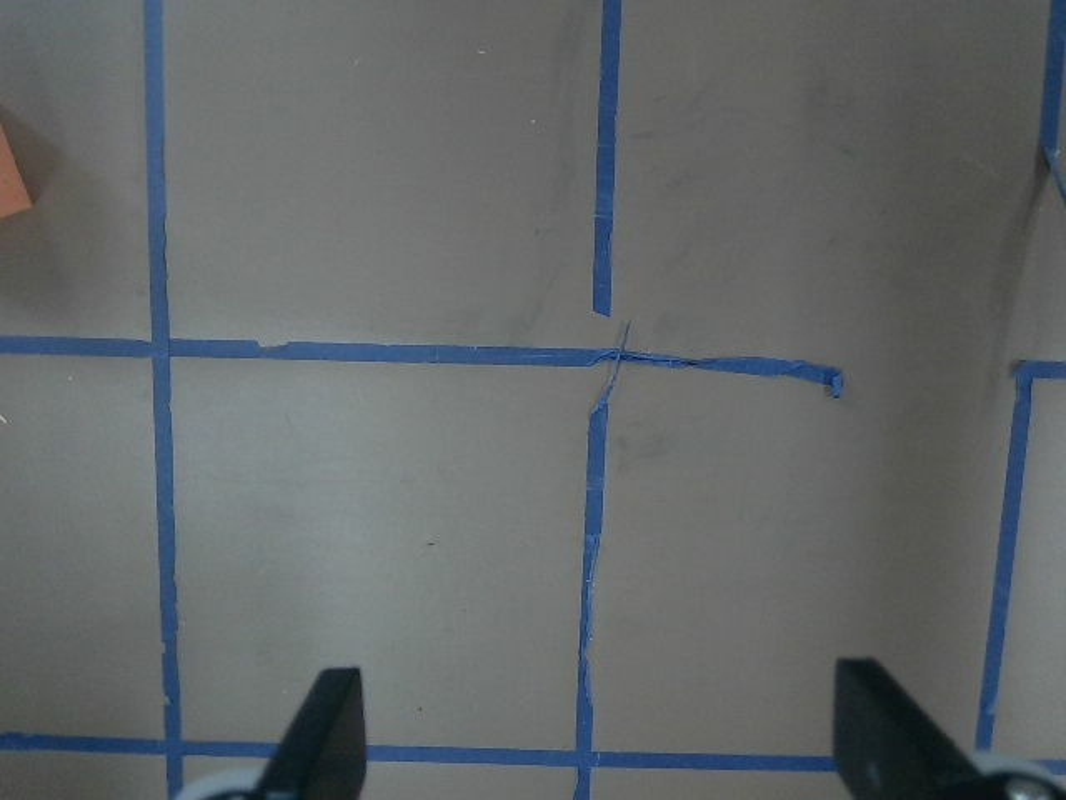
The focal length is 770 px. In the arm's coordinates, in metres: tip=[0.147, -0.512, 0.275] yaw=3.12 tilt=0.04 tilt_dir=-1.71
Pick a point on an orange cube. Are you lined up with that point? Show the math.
Orange cube: pixel (12, 190)
Spot straight below the gripper: (560, 474)
Error right in the picture ≈ -0.291 m
Error up in the picture ≈ 0.162 m
Picture right, in the arm's axes = (cos(yaw), sin(yaw)) = (cos(3.12), sin(3.12)) = (-1.000, 0.022)
Picture up, in the arm's axes = (-sin(yaw), cos(yaw)) = (-0.022, -1.000)
Move = error right · picture right + error up · picture up = -0.291 · (-1.000, 0.022) + 0.162 · (-0.022, -1.000) = (0.287, -0.168) m
Goal = tip + move = (0.147, -0.512) + (0.287, -0.168) = (0.434, -0.680) m
Distance to move = √(0.287² + (-0.168)²) = 0.333 m
Lined up (within 0.02 m)? 0.333 ≥ 0.02, so no
